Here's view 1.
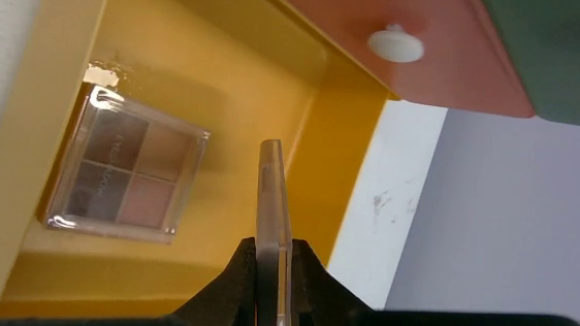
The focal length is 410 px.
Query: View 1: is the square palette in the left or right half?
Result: left
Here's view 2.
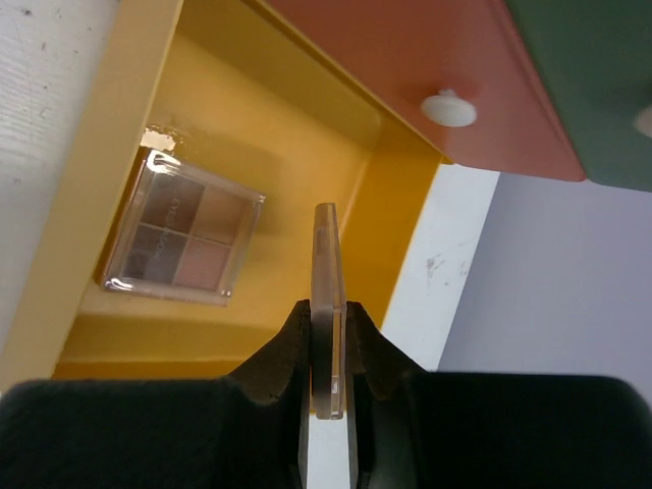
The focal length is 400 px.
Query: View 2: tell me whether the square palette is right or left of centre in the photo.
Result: left
